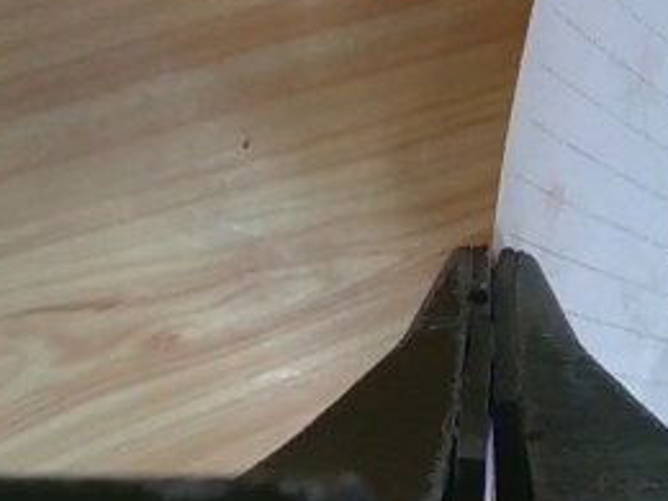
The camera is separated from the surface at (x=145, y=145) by 163 mm.
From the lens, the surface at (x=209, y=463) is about 216 mm away.
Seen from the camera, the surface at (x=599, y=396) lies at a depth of 94 mm.
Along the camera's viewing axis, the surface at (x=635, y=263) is 213 mm out.
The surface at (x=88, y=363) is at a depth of 186 mm.
